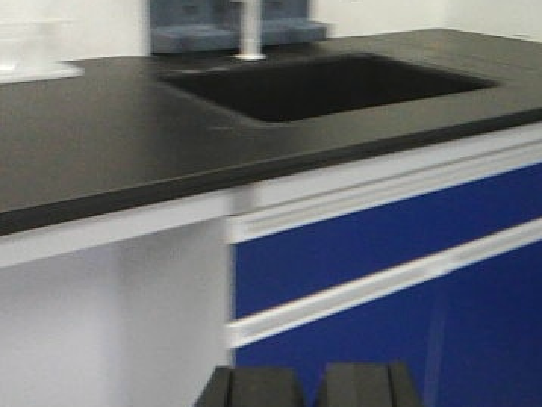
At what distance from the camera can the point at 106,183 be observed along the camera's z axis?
775 millimetres

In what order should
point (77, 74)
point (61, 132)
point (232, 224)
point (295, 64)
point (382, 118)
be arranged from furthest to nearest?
1. point (295, 64)
2. point (77, 74)
3. point (382, 118)
4. point (61, 132)
5. point (232, 224)

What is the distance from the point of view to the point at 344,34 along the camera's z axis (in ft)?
5.734

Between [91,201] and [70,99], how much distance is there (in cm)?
42.9

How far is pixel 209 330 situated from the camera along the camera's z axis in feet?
3.127

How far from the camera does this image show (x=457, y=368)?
4.006ft

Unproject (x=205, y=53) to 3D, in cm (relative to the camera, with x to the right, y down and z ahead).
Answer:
(-12.7, -29.0, 147.4)

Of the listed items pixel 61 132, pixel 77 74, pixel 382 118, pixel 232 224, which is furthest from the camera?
pixel 77 74

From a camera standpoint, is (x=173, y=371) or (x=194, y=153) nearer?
(x=194, y=153)

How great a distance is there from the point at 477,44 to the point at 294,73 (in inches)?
18.13

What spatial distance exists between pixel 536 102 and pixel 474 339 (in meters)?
0.397

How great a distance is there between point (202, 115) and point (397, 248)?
0.329 meters

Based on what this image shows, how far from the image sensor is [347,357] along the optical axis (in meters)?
1.053

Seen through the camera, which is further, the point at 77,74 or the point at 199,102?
the point at 77,74

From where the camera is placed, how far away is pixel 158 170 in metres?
0.814

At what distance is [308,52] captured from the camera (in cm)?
153.3

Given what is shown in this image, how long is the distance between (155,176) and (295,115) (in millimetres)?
727

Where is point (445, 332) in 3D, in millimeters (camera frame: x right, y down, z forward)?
(276, 204, 1171)

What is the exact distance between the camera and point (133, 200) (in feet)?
2.522

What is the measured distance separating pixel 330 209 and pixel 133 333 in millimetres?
401

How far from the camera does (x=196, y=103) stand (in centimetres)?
111.3

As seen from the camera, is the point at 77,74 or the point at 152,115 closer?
the point at 152,115

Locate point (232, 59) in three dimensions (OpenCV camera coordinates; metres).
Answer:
(-0.073, -0.272, 1.436)
